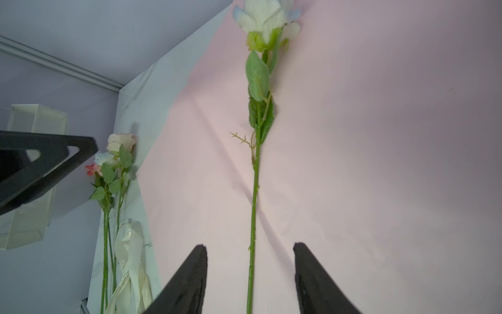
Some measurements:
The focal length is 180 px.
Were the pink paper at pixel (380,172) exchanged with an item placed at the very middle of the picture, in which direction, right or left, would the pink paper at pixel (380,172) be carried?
left
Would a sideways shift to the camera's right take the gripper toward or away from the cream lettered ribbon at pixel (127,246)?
away from
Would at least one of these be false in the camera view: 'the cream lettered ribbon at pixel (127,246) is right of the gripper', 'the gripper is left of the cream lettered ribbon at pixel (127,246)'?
yes
